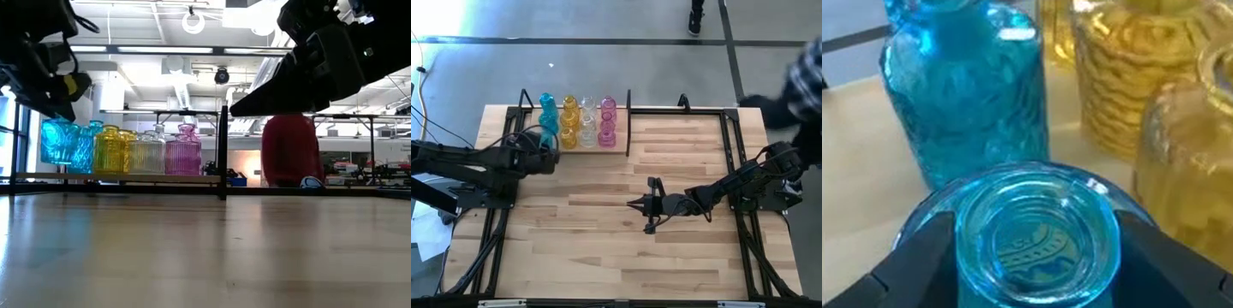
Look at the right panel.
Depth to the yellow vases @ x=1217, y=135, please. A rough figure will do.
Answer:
approximately 15 cm
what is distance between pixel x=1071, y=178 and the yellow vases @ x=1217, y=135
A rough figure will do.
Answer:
approximately 6 cm
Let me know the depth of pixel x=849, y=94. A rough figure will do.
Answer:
approximately 29 cm
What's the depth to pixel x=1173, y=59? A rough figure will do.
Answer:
approximately 18 cm
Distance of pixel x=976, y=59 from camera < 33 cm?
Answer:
yes
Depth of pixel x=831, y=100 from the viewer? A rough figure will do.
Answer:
approximately 29 cm
